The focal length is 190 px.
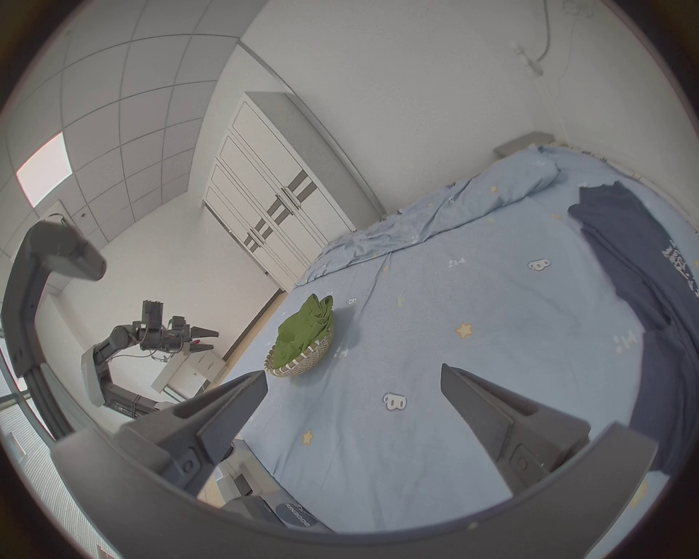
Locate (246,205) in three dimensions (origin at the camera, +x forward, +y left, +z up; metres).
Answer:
(1.811, 1.102, 0.810)

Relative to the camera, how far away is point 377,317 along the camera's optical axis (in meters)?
0.557

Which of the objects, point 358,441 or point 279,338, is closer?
point 358,441

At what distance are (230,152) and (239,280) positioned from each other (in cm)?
239.5

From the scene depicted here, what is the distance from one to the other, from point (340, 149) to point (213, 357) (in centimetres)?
339.2

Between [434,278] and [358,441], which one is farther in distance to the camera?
[434,278]

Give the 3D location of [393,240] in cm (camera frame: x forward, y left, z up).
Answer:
(84.9, -20.9, 18.3)

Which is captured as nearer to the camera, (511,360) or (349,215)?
(511,360)

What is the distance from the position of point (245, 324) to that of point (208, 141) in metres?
3.079

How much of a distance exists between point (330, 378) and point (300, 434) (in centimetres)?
16.5

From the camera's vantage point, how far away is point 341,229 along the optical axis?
1.590m

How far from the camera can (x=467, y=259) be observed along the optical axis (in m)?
0.487

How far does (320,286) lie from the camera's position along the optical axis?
3.615 feet

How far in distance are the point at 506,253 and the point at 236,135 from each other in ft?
6.760

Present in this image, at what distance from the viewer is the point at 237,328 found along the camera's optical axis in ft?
9.952

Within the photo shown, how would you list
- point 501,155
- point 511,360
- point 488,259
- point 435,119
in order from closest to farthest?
point 511,360 → point 488,259 → point 501,155 → point 435,119

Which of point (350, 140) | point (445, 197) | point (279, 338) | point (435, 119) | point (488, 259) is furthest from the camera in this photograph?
point (350, 140)

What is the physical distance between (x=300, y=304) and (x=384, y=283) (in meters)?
0.609

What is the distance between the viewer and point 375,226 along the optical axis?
1.220m

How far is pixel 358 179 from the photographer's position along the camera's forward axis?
170.5 cm

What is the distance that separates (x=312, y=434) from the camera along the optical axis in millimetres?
355

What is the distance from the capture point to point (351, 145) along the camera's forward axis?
150.7 centimetres

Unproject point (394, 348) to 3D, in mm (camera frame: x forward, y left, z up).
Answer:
(425, -109, -164)
